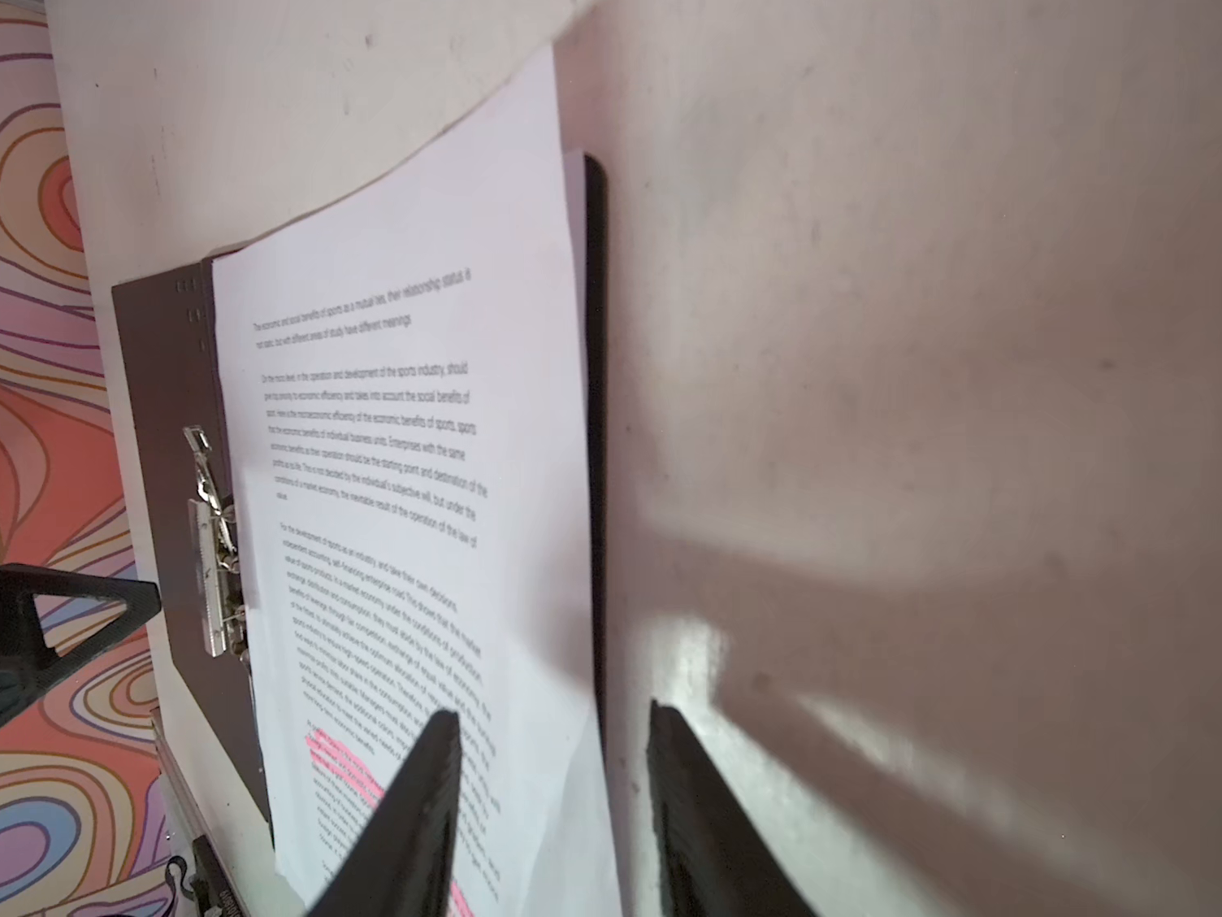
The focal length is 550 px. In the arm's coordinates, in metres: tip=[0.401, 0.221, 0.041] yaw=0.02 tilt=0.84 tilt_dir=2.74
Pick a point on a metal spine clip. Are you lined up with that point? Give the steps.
Metal spine clip: pixel (210, 508)
Spot straight below the gripper: (635, 672)
Offset right in the image ≈ -0.255 m
Offset up in the image ≈ -0.018 m (measured parallel to the ground, though from here the point appears above the landing spot)
Image right, in the arm's axes = (cos(yaw), sin(yaw)) = (cos(0.02), sin(0.02)) = (1.000, 0.020)
Image up, in the arm's axes = (-sin(yaw), cos(yaw)) = (-0.020, 1.000)
Move = offset right × image right + offset up × image up = -0.255 × (1.000, 0.020) + (-0.018) × (-0.020, 1.000) = (-0.255, -0.023) m
Goal = tip + move = (0.401, 0.221) + (-0.255, -0.023) = (0.146, 0.198) m
Length of the move = √((-0.255)² + (-0.023)²) = 0.256 m
Lined up (within 0.02 m)? 0.256 ≥ 0.02, so no
